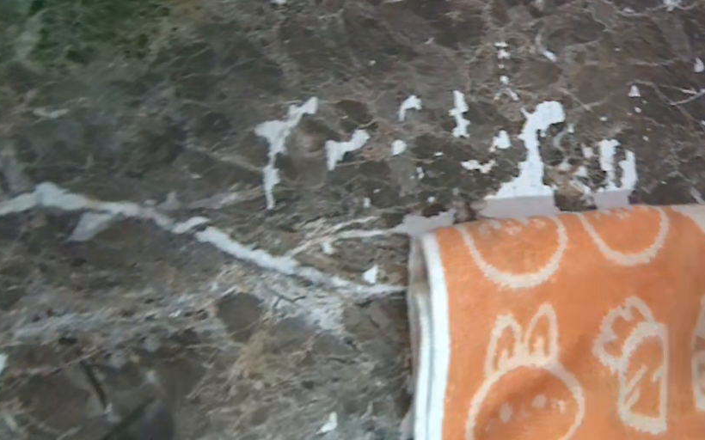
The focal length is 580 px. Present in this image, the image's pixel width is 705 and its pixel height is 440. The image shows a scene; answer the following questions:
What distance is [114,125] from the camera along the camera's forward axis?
0.751ft

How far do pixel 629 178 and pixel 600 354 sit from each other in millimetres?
87

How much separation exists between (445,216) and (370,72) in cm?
6.8

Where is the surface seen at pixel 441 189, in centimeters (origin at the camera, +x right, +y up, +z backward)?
(4.0, 1.3, -25.8)

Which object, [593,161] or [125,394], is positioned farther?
[593,161]

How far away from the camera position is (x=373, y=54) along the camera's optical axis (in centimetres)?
25.3

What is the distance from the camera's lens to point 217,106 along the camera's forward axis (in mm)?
237

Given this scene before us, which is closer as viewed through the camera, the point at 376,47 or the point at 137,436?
the point at 137,436

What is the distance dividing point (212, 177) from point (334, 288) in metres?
0.062

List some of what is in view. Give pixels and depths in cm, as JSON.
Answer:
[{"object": "folded orange towel", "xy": [632, 392], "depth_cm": 25.2}]

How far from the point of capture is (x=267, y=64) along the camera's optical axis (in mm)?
243

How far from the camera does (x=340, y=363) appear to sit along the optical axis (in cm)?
24.4

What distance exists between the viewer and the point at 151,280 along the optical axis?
9.02 inches

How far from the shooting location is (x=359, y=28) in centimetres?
25.3

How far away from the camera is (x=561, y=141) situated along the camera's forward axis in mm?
273

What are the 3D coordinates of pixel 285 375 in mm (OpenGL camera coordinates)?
(-23, -52, -238)

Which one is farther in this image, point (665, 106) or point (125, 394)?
point (665, 106)

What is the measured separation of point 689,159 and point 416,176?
158 mm
